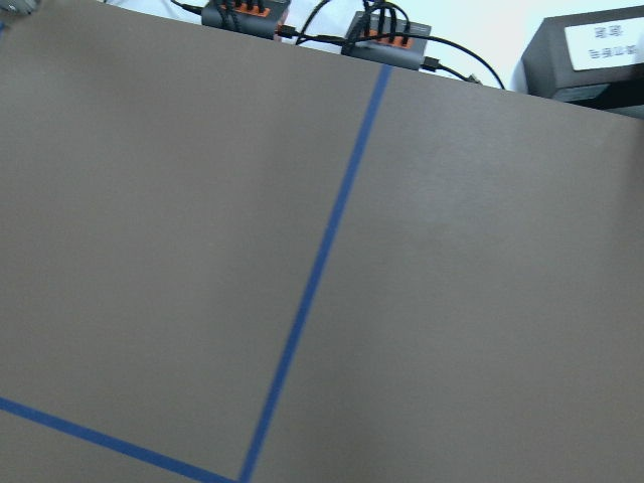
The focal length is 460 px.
> Please tell me the depth of point 239,236 as seen from the camera. Report lengths in inches. Just the number.
16.7
> Let me know the depth of point 565,310. Report lengths in inches. Just the number.
15.4
> How far into the scene is point 103,331, counting from the camera (inches)? Just the number.
16.4
